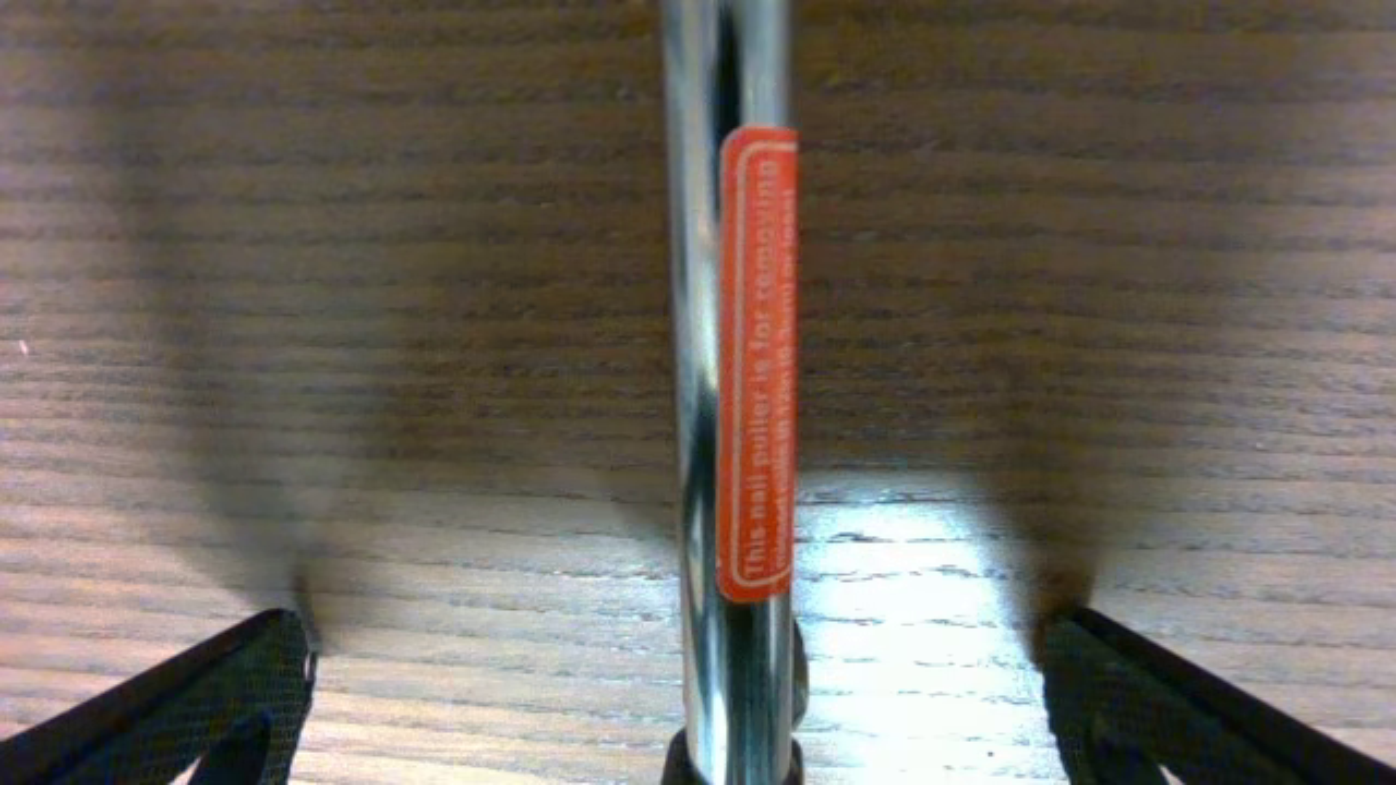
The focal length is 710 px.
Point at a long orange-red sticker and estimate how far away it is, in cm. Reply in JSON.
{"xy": [757, 149], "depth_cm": 5.0}
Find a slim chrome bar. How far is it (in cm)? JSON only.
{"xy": [725, 650], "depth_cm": 6.1}
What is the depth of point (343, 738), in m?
0.11
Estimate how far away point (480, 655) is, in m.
0.10
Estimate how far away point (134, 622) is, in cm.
10.3
